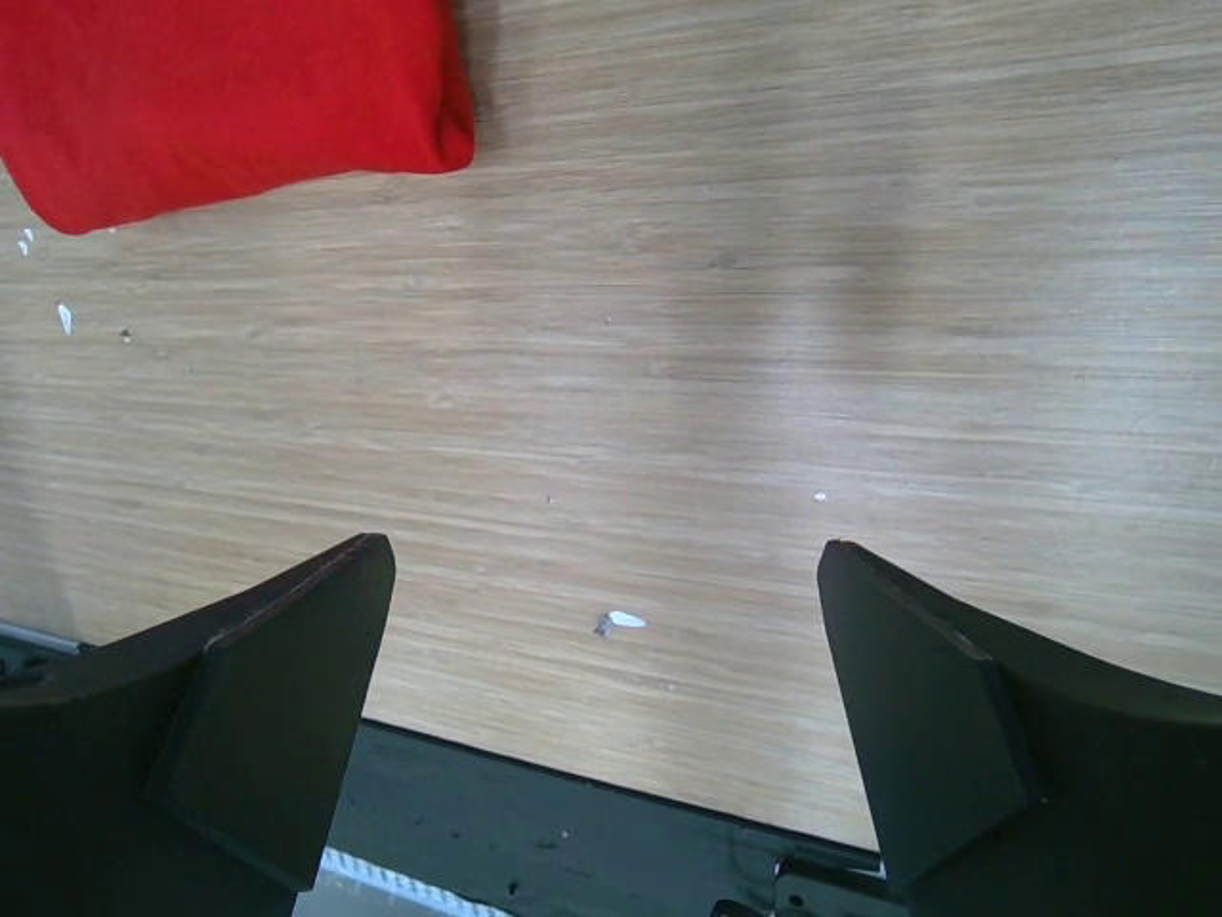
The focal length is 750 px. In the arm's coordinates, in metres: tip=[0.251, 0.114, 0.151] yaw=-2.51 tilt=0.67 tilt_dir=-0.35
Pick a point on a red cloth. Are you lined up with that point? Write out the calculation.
Red cloth: at (146, 109)
Going straight down, the gripper lands at: (759, 394)
Offset right in the image ≈ -0.242 m
Offset up in the image ≈ 0.098 m
Image right, in the arm's axes = (cos(yaw), sin(yaw)) = (cos(-2.51), sin(-2.51)) = (-0.807, -0.590)
Image up, in the arm's axes = (-sin(yaw), cos(yaw)) = (0.590, -0.807)
Move = offset right × image right + offset up × image up = -0.242 × (-0.807, -0.590) + 0.098 × (0.590, -0.807) = (0.253, 0.064) m
Goal = tip + move = (0.251, 0.114) + (0.253, 0.064) = (0.504, 0.178) m
Length of the move = √(0.253² + 0.064²) = 0.261 m
Lined up (within 0.02 m)? 0.261 ≥ 0.02, so no
